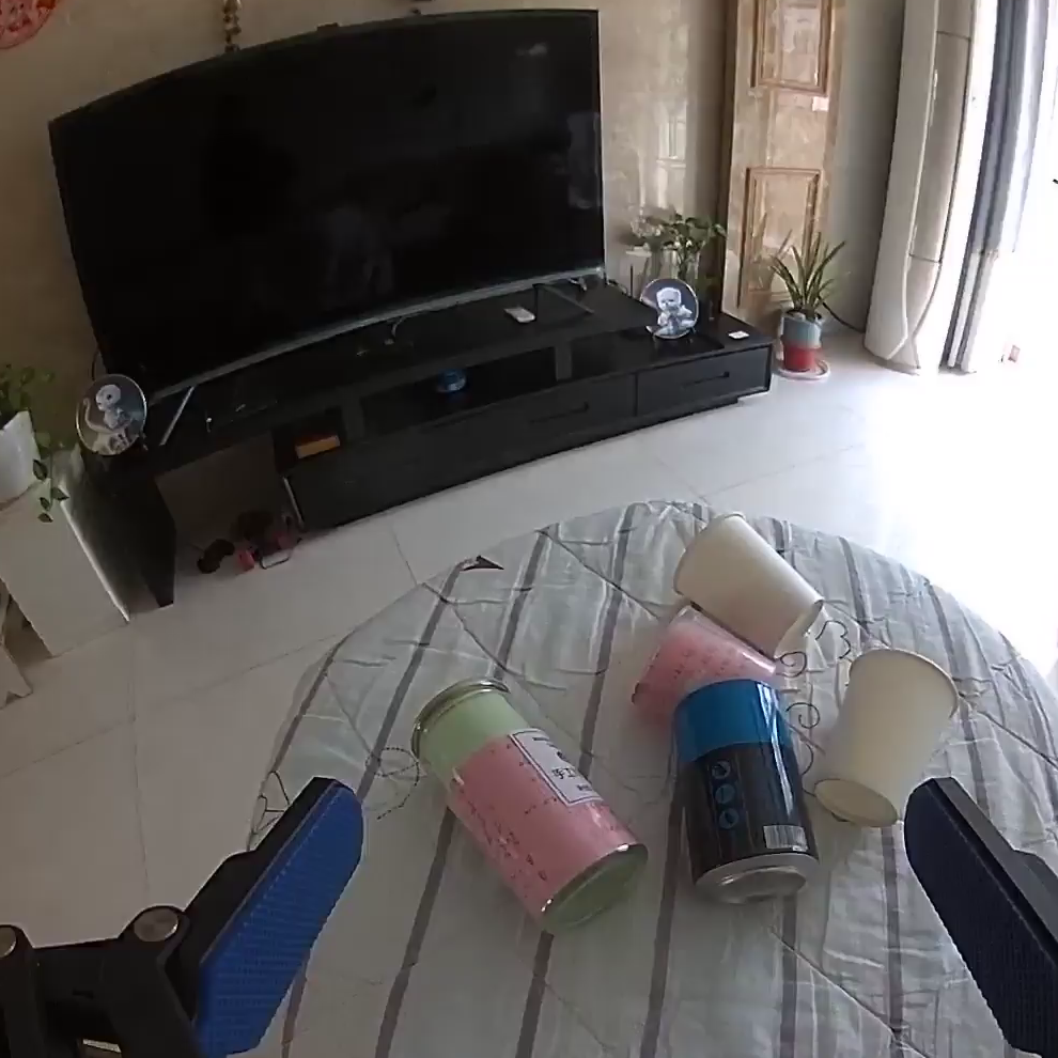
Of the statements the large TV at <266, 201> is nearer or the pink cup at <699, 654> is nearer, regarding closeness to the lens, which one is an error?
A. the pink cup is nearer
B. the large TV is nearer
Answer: B
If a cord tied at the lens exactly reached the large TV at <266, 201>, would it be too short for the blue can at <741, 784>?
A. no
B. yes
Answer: A
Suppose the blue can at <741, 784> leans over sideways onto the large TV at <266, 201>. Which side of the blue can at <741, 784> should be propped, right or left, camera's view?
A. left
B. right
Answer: A
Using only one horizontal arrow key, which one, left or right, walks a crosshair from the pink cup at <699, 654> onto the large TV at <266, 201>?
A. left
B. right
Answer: A
